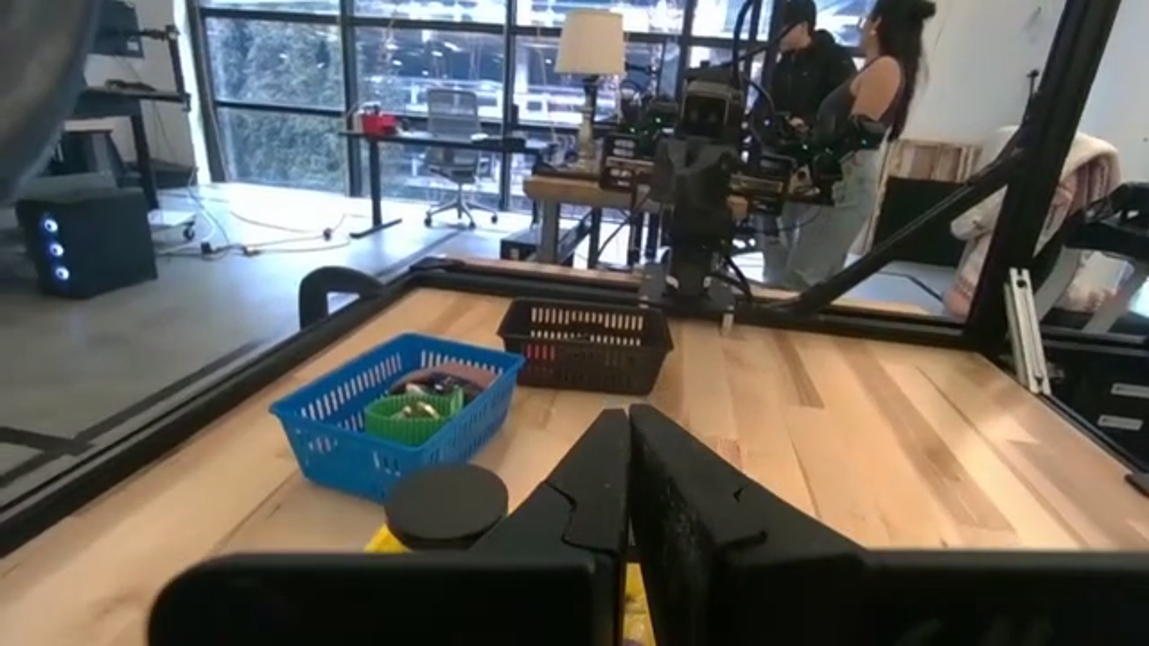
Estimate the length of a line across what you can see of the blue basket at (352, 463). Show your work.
True span ≈ 16.8 cm
Opposite edges: (299, 466), (515, 355)
Span in pixels = sqrt((515 - 299)^2 + (466 - 355)^2) = 243 px
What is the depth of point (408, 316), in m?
0.682
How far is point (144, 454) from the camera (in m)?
0.382
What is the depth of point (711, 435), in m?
0.478
